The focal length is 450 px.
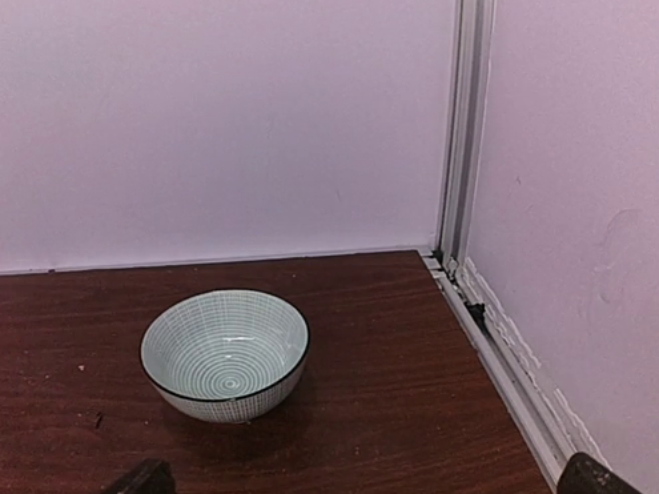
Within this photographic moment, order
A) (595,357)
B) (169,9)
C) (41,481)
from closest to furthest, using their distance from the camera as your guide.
(41,481) → (595,357) → (169,9)

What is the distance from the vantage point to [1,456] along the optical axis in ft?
0.792

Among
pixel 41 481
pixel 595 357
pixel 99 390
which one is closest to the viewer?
pixel 41 481

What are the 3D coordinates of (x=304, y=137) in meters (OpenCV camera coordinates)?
(-0.027, -0.114, 0.466)

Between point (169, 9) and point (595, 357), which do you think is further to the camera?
point (169, 9)

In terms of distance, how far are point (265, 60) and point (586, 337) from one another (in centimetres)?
38.6

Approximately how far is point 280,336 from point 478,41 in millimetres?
353

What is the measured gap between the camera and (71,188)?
45.2 cm

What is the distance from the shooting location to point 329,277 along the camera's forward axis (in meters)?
0.460

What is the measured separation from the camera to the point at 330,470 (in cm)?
25.8

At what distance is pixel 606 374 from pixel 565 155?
0.171 m

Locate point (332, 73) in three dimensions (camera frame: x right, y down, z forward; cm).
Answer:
(0.1, -17.7, 44.1)

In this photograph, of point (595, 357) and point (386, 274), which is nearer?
point (595, 357)

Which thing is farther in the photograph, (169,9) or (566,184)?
(169,9)

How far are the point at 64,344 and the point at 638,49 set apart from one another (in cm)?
50.4

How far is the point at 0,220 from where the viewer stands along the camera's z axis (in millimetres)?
453

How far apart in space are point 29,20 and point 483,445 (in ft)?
1.874

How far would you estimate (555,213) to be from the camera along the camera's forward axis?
33.7cm

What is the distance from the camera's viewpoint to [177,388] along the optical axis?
28.4 centimetres

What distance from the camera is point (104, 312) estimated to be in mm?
402

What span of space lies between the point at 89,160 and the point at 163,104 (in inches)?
4.13

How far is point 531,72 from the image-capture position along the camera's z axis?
0.350 meters

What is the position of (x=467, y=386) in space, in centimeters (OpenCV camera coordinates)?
(10.4, 10.6, 31.9)
